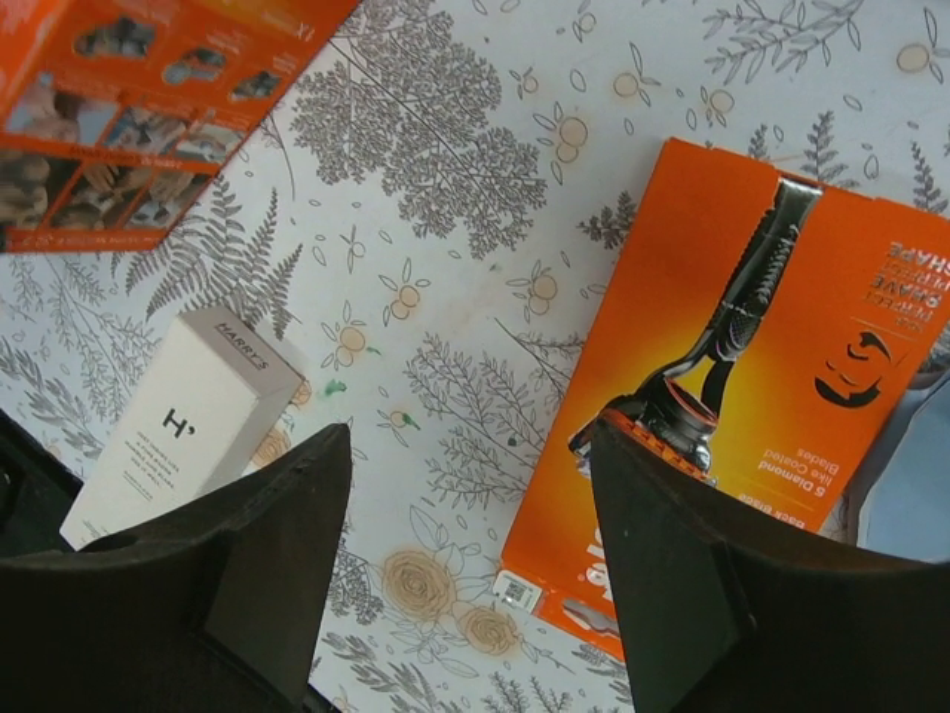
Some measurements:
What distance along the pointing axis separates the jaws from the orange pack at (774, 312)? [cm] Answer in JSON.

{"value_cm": 5.4}

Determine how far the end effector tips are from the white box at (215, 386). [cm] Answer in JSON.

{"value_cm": 16.2}

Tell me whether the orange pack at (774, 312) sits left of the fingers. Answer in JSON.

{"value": false}

